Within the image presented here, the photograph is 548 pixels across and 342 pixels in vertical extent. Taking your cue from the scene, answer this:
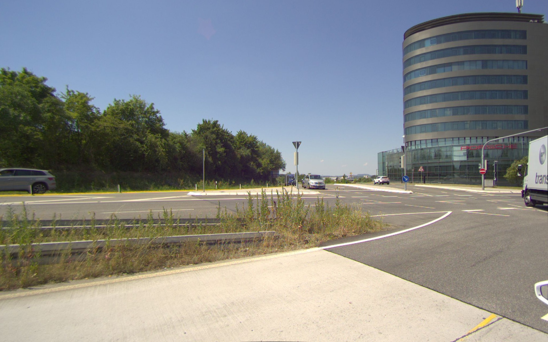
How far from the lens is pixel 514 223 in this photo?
8.99m

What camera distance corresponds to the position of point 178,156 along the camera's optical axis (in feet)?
130

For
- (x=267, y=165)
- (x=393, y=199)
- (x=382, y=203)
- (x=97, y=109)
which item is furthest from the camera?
(x=267, y=165)

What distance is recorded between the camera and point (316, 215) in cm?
761

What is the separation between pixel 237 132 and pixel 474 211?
4860 cm

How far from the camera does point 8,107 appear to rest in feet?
68.9

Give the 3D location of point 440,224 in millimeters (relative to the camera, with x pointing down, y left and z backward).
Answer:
(1514, -5022, -8595)

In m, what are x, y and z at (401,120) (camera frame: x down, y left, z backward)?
(-13.82, -34.00, -76.48)

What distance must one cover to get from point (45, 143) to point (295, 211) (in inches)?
1049

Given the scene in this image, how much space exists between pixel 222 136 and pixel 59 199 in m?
36.0

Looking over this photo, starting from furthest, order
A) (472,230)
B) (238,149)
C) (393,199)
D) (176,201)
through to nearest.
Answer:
(238,149) > (393,199) > (176,201) > (472,230)

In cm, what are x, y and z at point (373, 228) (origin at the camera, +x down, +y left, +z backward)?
(152, -275, -798)

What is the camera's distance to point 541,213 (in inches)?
467

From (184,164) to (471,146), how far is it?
56.8 metres

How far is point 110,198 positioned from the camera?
1299 cm

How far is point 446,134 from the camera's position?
69252 mm

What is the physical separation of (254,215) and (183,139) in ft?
114

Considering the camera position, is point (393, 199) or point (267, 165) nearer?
point (393, 199)

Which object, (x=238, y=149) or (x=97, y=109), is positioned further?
(x=238, y=149)

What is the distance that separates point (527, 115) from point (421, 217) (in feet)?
269

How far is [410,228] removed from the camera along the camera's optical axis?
7858mm

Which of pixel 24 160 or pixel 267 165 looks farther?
pixel 267 165

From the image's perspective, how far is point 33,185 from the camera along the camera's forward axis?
18.1 meters
